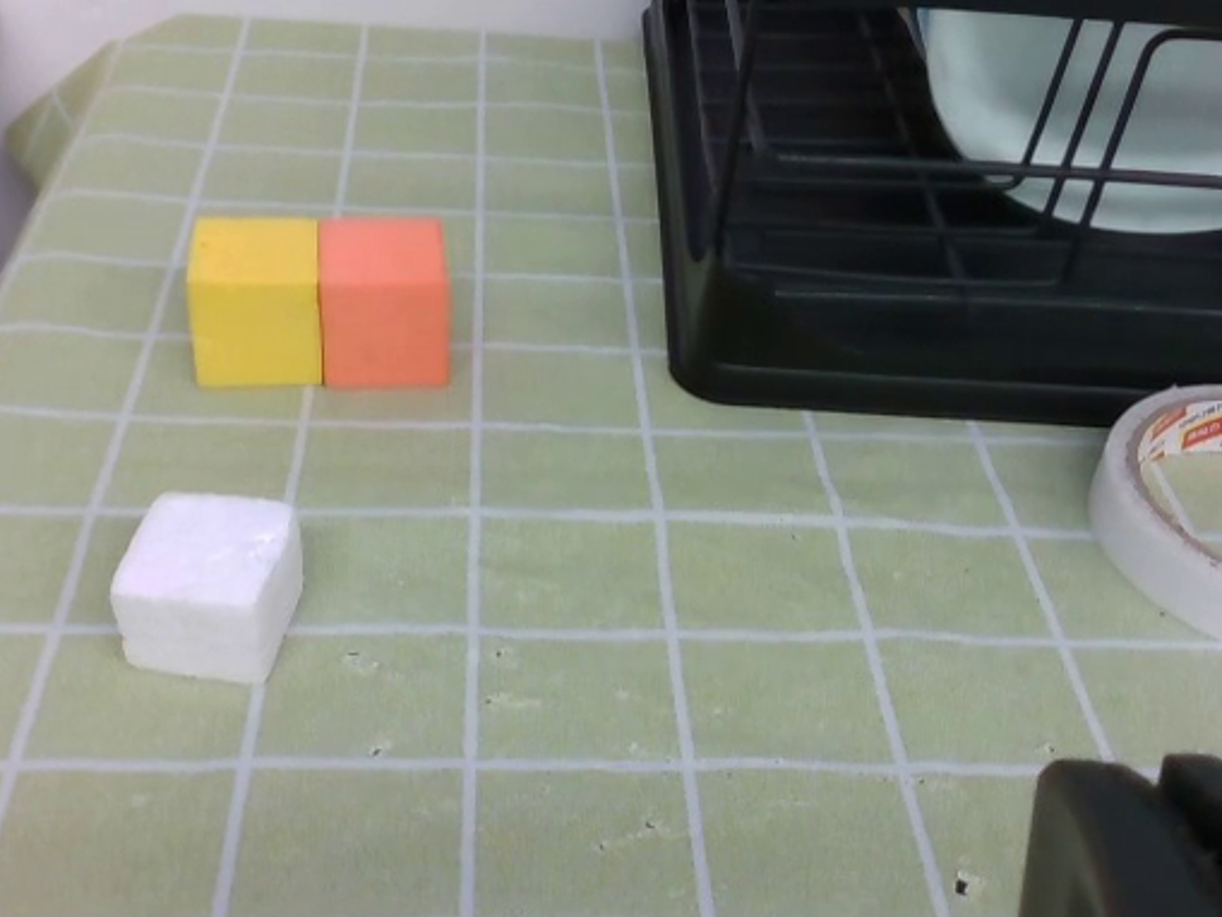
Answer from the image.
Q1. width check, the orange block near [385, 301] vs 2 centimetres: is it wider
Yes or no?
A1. yes

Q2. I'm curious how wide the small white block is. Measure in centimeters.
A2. 4.3

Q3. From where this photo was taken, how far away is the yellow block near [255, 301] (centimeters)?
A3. 41.7

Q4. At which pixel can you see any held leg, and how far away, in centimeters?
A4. no held leg visible

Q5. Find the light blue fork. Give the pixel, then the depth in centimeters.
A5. not visible

